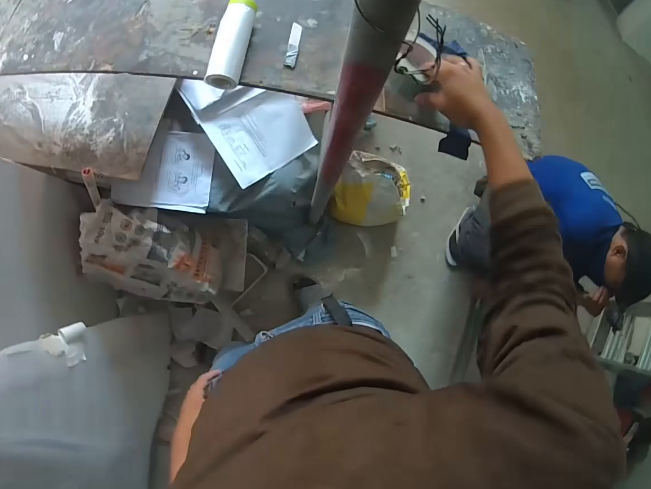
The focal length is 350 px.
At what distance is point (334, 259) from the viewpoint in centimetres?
138.8

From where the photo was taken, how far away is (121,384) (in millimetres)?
903

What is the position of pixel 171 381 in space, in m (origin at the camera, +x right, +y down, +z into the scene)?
(-0.601, 0.565, 1.231)

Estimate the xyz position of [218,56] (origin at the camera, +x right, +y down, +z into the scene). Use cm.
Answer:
(-16.1, -30.6, 48.4)

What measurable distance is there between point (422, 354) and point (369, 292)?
0.368m

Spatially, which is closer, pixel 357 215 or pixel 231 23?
pixel 231 23

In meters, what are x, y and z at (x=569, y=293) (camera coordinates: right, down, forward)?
(0.263, 0.051, 0.298)

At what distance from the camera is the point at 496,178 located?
394 mm

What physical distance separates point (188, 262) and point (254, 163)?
344 mm

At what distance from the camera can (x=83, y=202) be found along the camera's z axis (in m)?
0.931

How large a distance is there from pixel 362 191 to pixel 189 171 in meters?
0.558

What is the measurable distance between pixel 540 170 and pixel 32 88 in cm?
156.6

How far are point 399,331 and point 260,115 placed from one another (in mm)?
995

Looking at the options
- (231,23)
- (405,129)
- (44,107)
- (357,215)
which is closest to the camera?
(231,23)

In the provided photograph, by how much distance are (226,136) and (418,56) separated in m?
0.559

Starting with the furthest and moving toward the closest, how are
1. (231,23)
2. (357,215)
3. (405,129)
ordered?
(405,129) → (357,215) → (231,23)

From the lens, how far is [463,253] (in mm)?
1072

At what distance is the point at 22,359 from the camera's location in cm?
54.3

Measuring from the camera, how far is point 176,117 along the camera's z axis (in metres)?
0.863

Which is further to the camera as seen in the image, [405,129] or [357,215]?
[405,129]

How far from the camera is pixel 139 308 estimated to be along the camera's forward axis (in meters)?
1.368

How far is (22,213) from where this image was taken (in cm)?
62.3
